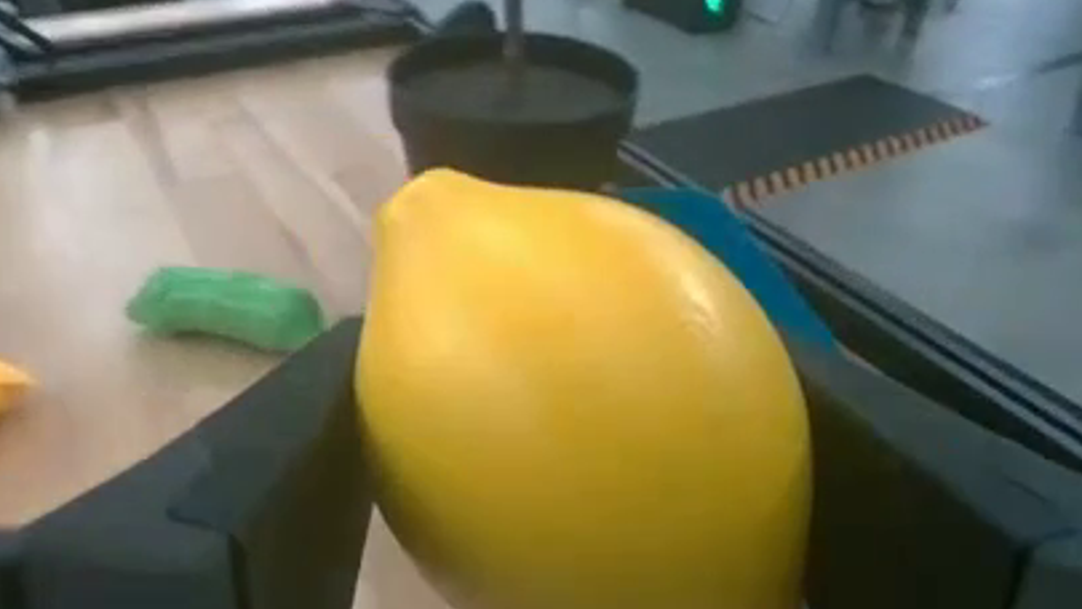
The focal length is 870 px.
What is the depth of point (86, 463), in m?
0.33
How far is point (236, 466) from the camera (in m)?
0.07
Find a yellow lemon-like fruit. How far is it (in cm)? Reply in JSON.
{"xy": [581, 399], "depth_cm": 7.7}
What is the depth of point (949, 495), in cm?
6.7
